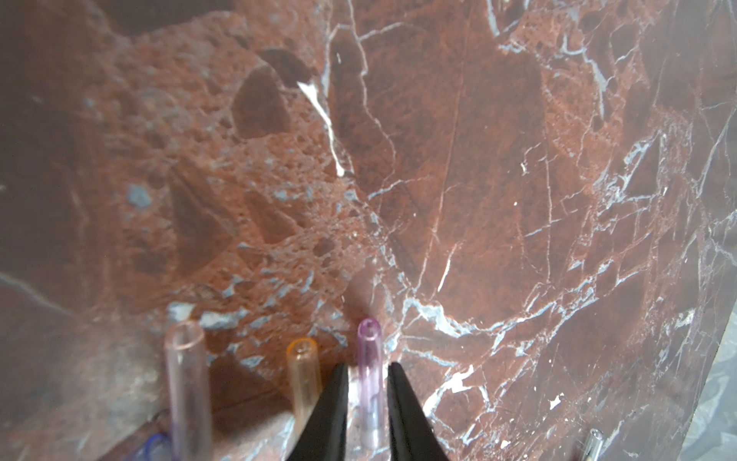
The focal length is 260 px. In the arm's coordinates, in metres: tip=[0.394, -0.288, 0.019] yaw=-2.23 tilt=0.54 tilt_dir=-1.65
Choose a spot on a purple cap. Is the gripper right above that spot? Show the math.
Purple cap: pixel (369, 352)
Spot straight below the gripper: (362, 369)
Error right in the image ≈ 0.004 m
Error up in the image ≈ 0.005 m
Image right, in the arm's axes = (cos(yaw), sin(yaw)) = (cos(-2.23), sin(-2.23)) = (-0.612, -0.790)
Image up, in the arm's axes = (-sin(yaw), cos(yaw)) = (0.790, -0.612)
Move = error right × image right + error up × image up = 0.004 × (-0.612, -0.790) + 0.005 × (0.790, -0.612) = (0.002, -0.006) m
New position = tip + move = (0.394, -0.288) + (0.002, -0.006) = (0.396, -0.294) m
Distance to move = √(0.002² + (-0.006)²) = 0.006 m
Lined up (within 0.02 m)? 0.006 < 0.02, so yes
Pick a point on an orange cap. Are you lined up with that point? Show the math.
Orange cap: pixel (303, 367)
Spot straight below the gripper: (362, 369)
Error right in the image ≈ -0.022 m
Error up in the image ≈ 0.007 m
Image right, in the arm's axes = (cos(yaw), sin(yaw)) = (cos(-2.23), sin(-2.23)) = (-0.612, -0.790)
Image up, in the arm's axes = (-sin(yaw), cos(yaw)) = (0.790, -0.612)
Move = error right × image right + error up × image up = -0.022 × (-0.612, -0.790) + 0.007 × (0.790, -0.612) = (0.019, 0.013) m
New position = tip + move = (0.394, -0.288) + (0.019, 0.013) = (0.413, -0.275) m
Distance to move = √(0.019² + 0.013²) = 0.023 m
Lined up (within 0.02 m)? 0.023 ≥ 0.02, so no
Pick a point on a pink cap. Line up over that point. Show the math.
Pink cap: pixel (185, 367)
Spot straight below the gripper: (362, 369)
Error right in the image ≈ -0.055 m
Error up in the image ≈ 0.017 m
Image right, in the arm's axes = (cos(yaw), sin(yaw)) = (cos(-2.23), sin(-2.23)) = (-0.612, -0.790)
Image up, in the arm's axes = (-sin(yaw), cos(yaw)) = (0.790, -0.612)
Move = error right × image right + error up × image up = -0.055 × (-0.612, -0.790) + 0.017 × (0.790, -0.612) = (0.047, 0.033) m
New position = tip + move = (0.394, -0.288) + (0.047, 0.033) = (0.441, -0.255) m
Distance to move = √(0.047² + 0.033²) = 0.057 m
Lined up before moving (within 0.02 m)? 0.057 ≥ 0.02, so no
